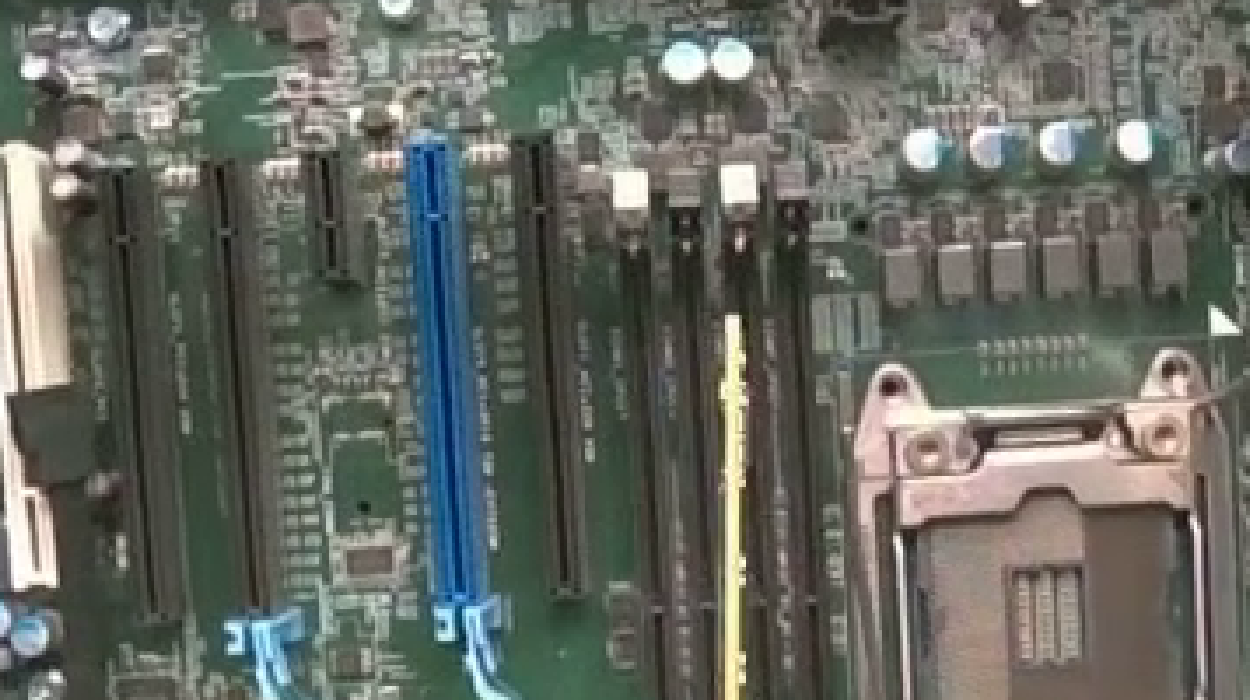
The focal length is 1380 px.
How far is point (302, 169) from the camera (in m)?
0.270
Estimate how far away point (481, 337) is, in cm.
27.3
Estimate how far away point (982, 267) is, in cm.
26.9
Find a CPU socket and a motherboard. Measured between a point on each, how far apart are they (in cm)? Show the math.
CPU socket: pixel (1048, 561), depth ≈ 27.0 cm
Motherboard: pixel (660, 351), depth ≈ 27.0 cm
Difference across the image ≈ 8.7 cm
Depth difference = 27.0 - 27.0 = 0.0 cm
Total distance = √(difference across the image² + depth difference²) = √(8.7² + 0.0²) = 8.7 cm
